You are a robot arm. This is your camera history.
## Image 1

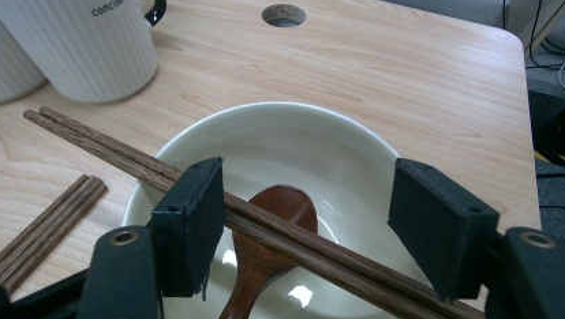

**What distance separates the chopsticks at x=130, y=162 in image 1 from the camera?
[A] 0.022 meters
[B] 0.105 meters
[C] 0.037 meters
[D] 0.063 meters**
B

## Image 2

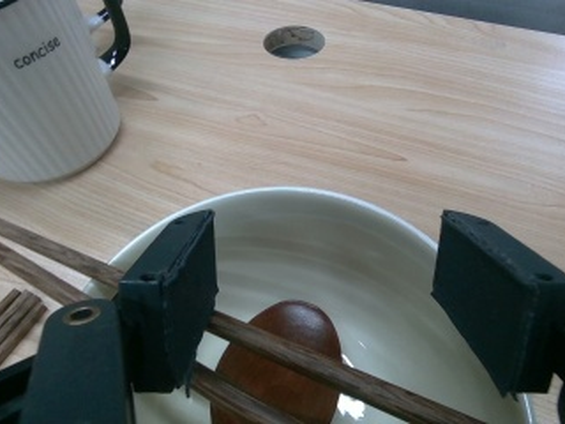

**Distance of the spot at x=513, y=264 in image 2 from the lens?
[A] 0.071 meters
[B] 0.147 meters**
A

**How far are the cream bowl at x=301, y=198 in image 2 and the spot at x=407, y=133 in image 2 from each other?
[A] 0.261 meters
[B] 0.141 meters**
B

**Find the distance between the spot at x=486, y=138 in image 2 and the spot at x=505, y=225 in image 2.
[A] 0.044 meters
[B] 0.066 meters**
B

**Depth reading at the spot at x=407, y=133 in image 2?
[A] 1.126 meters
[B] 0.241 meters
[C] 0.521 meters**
B

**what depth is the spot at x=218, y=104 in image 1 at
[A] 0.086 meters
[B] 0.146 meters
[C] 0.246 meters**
C

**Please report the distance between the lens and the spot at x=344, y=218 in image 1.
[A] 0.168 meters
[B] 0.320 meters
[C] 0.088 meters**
A

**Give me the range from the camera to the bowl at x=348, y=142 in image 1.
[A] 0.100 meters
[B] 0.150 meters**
B

